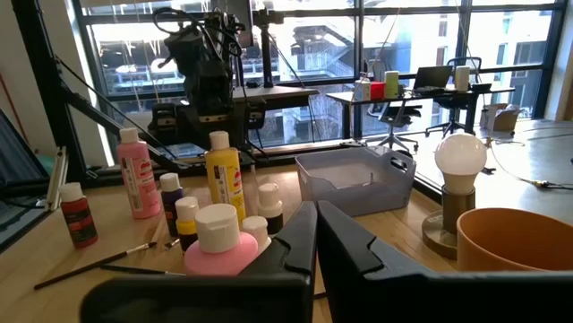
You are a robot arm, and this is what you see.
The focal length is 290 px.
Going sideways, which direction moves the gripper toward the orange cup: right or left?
right
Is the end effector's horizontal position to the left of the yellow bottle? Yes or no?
no
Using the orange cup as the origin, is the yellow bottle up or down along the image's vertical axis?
up
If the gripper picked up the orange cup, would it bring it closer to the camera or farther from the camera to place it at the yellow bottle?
farther
